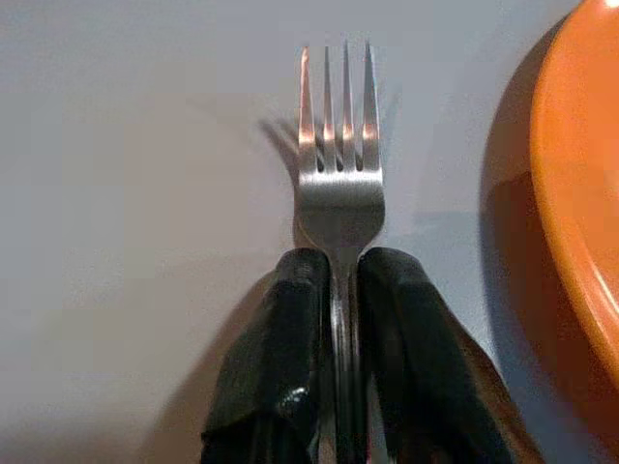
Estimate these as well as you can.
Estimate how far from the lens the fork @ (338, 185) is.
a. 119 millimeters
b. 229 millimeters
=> a.
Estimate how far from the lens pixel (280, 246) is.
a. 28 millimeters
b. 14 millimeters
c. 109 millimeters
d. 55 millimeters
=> c.
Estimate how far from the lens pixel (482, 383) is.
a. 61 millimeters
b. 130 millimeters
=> a.
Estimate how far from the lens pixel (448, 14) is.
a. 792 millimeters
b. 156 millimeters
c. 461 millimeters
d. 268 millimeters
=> b.
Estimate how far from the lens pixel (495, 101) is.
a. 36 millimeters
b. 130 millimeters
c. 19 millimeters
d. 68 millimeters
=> b.
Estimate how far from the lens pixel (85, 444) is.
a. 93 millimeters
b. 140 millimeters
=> a.
